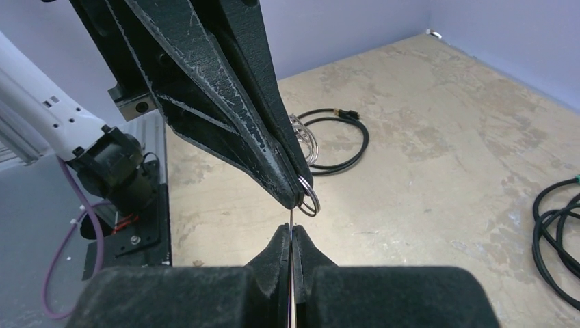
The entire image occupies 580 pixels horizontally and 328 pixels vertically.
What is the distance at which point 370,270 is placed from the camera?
0.110 feet

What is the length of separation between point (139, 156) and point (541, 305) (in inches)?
21.52

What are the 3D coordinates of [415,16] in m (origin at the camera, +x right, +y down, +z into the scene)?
(0.320, -0.404, 0.786)

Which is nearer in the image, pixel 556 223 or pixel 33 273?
pixel 556 223

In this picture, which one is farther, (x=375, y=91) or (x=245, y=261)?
(x=375, y=91)

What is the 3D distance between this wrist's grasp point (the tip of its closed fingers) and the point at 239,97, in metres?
0.069

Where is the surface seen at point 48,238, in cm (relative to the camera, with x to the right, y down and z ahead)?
(-41.7, 12.0, 49.6)

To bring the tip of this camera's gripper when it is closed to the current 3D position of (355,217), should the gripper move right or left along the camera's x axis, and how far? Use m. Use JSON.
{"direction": "right", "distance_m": 0.089}

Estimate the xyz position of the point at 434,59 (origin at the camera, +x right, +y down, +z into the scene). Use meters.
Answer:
(0.327, -0.256, 0.693)

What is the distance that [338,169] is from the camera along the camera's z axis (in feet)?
1.635

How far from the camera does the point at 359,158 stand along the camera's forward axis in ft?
1.678

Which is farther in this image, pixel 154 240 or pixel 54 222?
pixel 54 222

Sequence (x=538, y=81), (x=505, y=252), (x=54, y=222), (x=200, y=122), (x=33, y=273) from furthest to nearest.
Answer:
(x=538, y=81) → (x=54, y=222) → (x=33, y=273) → (x=505, y=252) → (x=200, y=122)

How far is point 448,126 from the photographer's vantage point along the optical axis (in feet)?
1.746

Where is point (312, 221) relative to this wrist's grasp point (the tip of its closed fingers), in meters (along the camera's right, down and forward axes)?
(0.027, 0.054, 0.294)

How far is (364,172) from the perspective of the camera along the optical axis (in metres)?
0.490

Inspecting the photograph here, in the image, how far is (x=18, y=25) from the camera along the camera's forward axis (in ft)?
1.742

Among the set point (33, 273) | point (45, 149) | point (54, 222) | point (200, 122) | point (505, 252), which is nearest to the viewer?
point (200, 122)

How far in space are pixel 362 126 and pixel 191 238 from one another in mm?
358

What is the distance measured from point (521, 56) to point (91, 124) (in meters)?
0.779

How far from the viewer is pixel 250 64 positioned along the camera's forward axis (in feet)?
0.360

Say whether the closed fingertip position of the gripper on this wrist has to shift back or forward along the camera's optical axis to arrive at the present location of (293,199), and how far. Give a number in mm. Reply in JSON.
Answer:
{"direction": "back", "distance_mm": 29}

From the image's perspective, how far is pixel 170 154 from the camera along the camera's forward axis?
2.001 ft

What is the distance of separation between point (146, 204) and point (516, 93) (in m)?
0.711

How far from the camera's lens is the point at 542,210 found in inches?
15.50

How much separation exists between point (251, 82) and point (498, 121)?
0.558 m

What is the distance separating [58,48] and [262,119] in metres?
0.675
